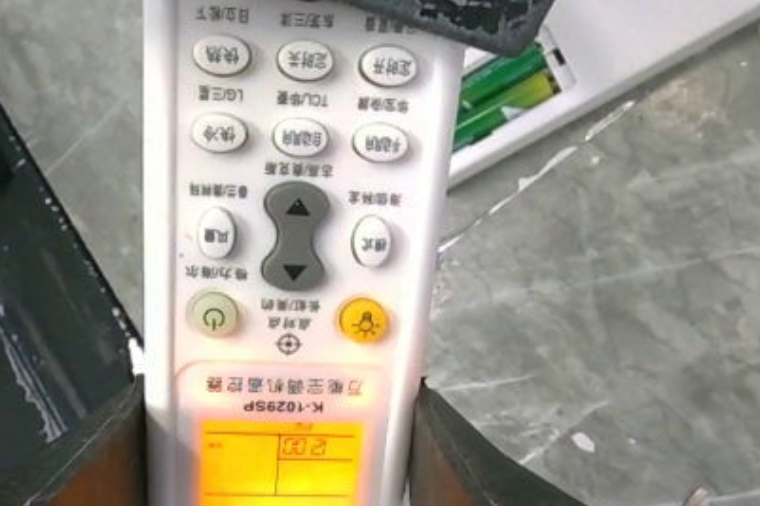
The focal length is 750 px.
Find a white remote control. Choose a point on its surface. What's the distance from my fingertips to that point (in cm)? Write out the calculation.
Where the fingertips would meet: pixel (278, 405), depth ≈ 14.9 cm
White remote control: pixel (302, 112), depth ≈ 11.6 cm
Forward = object depth − fingertip depth = 11.6 − 14.9 = -3.3 cm
Right of the fingertips ≈ 0.5 cm
Down from the fingertips ≈ -4.9 cm
Distance = √(forward² + right² + down²) = √((-3.3)² + 0.5² + (-4.9)²) = 5.9 cm
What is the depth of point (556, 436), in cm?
26.2
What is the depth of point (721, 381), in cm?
23.9
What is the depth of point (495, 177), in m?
0.265
